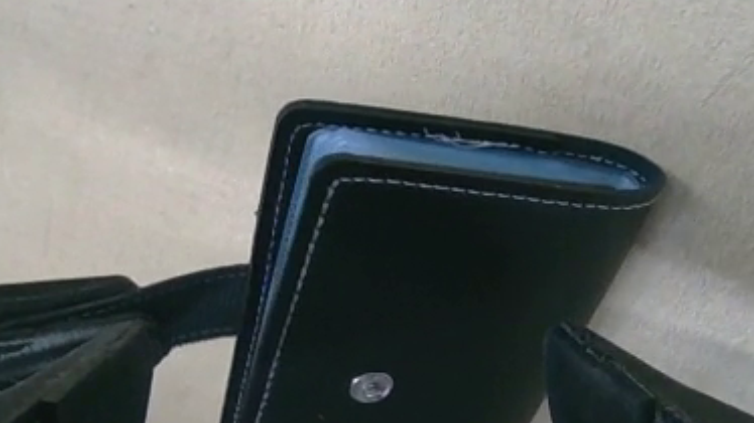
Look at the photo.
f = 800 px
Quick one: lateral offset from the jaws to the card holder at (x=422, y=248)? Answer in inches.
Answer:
0.5 to the right
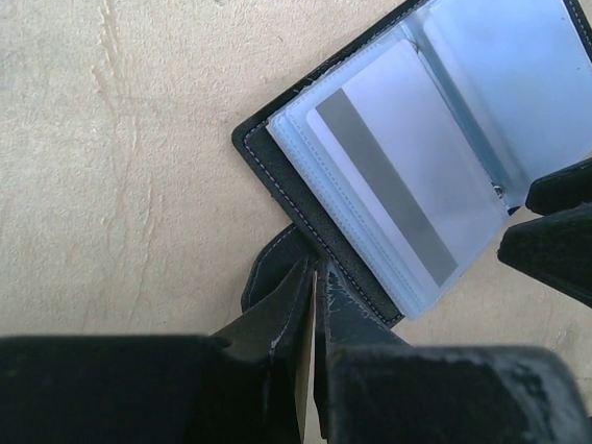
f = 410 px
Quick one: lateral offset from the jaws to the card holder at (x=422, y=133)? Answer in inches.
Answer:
1.6 to the right
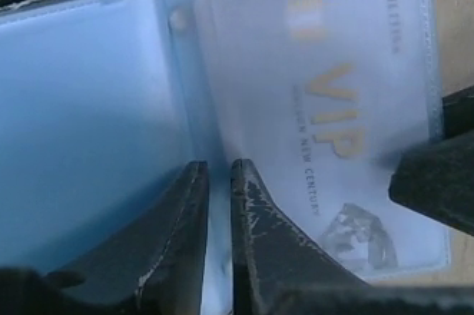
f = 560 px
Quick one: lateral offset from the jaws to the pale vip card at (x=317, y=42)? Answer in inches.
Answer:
1.0 to the right
